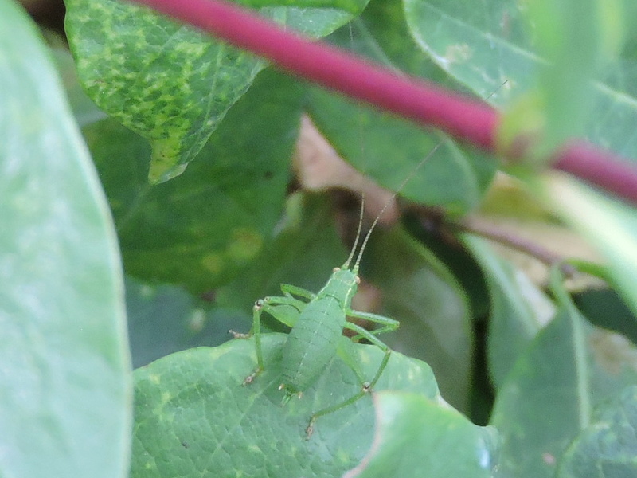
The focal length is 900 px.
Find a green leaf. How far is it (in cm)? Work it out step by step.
Pixel: (206, 193)
Opposite edges: (123, 255), (298, 115)
Size in the image = √((298 − 123)² + (255 − 115)²) = 224 px
Real size ≈ 2.2 cm
Distance from the camera = focal length × real size / size in the image = 900 × 2.2 / 224 = 8.8 cm
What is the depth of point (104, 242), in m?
0.052
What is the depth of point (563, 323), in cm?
9.3
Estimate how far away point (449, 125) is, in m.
0.048
